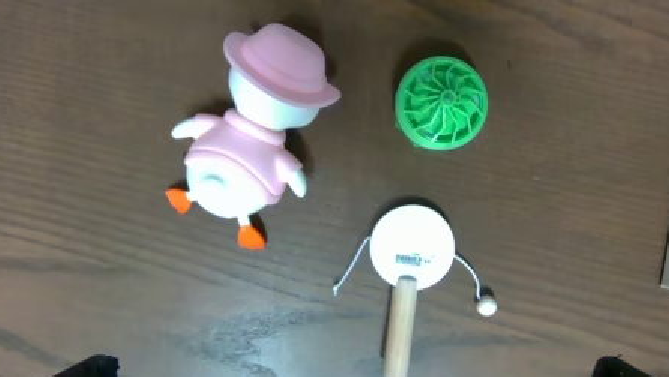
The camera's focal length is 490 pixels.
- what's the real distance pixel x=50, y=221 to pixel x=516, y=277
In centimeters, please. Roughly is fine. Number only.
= 29
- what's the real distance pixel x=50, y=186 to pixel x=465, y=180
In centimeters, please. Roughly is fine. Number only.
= 25
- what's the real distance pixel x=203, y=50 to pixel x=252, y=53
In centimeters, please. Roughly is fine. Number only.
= 7
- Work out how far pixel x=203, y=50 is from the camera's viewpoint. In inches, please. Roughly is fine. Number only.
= 12
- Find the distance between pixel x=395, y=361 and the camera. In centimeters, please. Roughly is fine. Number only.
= 27
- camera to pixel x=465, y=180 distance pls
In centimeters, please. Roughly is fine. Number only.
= 30
